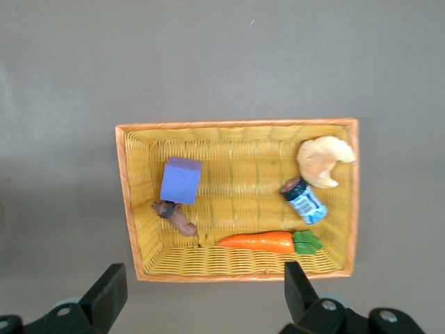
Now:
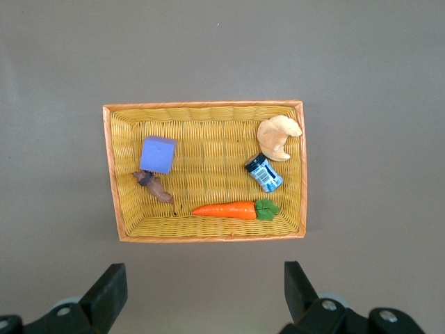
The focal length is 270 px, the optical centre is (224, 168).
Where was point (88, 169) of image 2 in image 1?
[99, 194]
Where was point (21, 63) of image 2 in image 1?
[17, 71]
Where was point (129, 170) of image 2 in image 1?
[147, 197]
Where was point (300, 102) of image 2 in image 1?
[354, 121]
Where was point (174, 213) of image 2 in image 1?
[198, 244]
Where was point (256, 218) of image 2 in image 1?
[294, 251]
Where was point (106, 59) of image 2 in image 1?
[116, 65]
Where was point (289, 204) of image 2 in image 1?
[333, 237]
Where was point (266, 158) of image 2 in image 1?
[308, 185]
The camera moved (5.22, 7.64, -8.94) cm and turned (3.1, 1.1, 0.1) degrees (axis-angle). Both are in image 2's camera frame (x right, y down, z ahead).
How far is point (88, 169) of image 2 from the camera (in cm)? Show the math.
Same point in image 1: (99, 194)
Lens distortion: small
Without the rotation = (99, 194) rotated by (-3.1, -1.1, -0.1) degrees = (92, 209)
Parallax in y = 209 − 169 = 40 px
Pixels from centre = 209 − 168 = 41 px
Depth = (focal length × move down − pixels from centre × move ahead) ÷ parallax = (270 × 7.64 − 41 × (-8.94)) ÷ 40 = (2062.8 − (-366.54)) ÷ 40 = 2429.34 ÷ 40 = 60.7 cm
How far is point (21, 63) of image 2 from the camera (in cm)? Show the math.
Same point in image 1: (17, 71)
Lens distortion: small
Without the rotation = (17, 71) rotated by (-3.1, -1.1, -0.1) degrees = (12, 86)
Parallax in y = 86 − 63 = 23 px
Pixels from centre = 86 − 168 = -82 px
Depth = (focal length × move down − pixels from centre × move ahead) ÷ parallax = (270 × 7.64 − (-82) × (-8.94)) ÷ 23 = (2062.8 − 733.08) ÷ 23 = 1329.72 ÷ 23 = 57.8 cm
